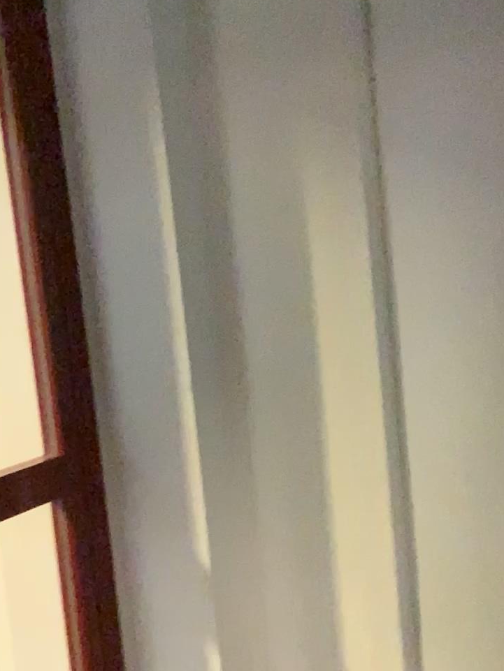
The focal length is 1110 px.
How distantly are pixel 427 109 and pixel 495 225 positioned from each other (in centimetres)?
28

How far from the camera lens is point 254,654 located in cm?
262

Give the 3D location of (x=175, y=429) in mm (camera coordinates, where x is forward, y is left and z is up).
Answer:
(2535, 173, -213)

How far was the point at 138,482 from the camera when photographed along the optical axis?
257 cm

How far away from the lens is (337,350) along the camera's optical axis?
2464 mm

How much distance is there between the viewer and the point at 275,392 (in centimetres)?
254

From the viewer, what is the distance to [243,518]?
258 cm

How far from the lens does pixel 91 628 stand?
8.51 feet

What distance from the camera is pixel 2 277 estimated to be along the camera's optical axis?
8.73 ft

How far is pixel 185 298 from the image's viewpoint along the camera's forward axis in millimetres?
2557

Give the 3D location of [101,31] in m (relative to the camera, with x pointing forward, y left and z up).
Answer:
(2.44, 0.32, 0.65)

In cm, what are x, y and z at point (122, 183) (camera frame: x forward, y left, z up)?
(248, 28, 33)

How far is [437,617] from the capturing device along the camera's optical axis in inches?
96.8

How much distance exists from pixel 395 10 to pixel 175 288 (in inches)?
30.3
